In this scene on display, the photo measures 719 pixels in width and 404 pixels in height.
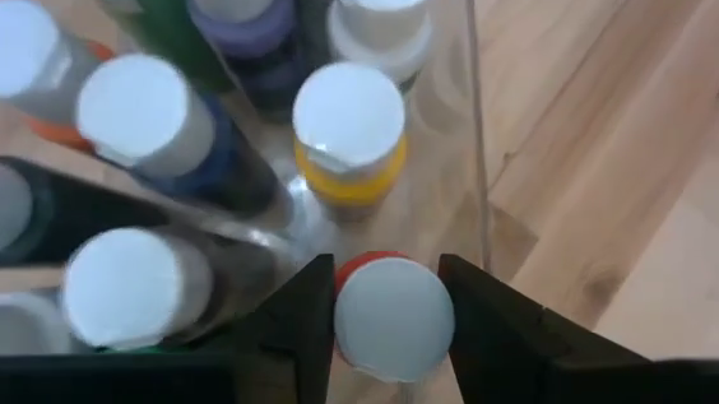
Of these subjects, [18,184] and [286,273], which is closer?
[18,184]

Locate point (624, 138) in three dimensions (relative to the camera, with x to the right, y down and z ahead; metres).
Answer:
(0.134, -0.032, 0.206)

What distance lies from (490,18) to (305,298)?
0.196 metres

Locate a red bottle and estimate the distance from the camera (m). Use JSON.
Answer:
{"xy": [392, 319], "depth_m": 0.090}

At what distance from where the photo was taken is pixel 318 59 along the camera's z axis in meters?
0.173

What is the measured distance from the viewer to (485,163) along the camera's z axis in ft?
0.665

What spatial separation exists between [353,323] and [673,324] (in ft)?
0.606

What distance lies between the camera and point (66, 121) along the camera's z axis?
11.4cm

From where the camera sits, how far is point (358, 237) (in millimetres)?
196

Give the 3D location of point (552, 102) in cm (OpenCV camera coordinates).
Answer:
(9.8, -5.1, 20.8)

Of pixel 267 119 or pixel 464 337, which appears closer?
pixel 464 337

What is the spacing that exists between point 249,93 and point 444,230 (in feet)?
0.354

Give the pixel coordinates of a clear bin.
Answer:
[474,157]

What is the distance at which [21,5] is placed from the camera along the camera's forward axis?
0.327ft

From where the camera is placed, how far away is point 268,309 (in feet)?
0.236

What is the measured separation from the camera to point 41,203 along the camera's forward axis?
0.384ft

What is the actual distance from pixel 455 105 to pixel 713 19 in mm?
149

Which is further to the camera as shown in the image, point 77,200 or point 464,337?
point 77,200

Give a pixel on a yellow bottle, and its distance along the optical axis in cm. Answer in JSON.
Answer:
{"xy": [351, 133], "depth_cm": 9.7}

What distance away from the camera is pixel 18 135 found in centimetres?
20.0
